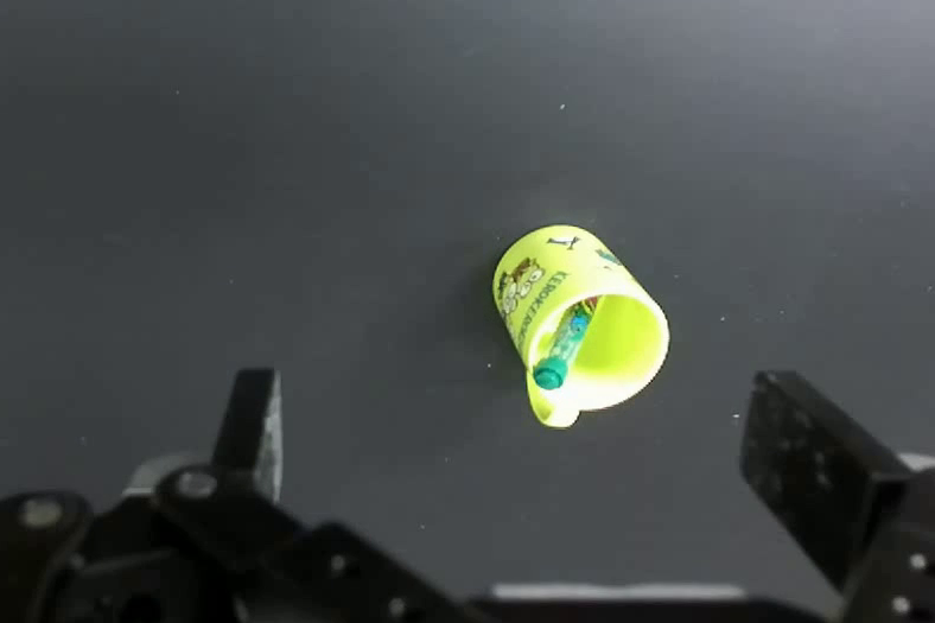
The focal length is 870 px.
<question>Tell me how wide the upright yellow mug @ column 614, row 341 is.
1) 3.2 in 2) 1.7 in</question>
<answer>1) 3.2 in</answer>
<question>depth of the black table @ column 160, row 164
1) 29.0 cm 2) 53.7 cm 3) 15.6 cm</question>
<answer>2) 53.7 cm</answer>
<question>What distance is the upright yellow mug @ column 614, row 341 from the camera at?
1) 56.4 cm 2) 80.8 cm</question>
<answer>1) 56.4 cm</answer>
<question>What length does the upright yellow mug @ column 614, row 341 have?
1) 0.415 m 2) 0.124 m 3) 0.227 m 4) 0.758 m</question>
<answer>2) 0.124 m</answer>
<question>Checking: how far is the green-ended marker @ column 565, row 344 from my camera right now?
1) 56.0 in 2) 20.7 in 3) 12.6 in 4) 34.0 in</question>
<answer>2) 20.7 in</answer>
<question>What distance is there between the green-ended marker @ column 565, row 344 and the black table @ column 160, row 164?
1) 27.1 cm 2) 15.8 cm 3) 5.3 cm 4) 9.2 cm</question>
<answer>1) 27.1 cm</answer>
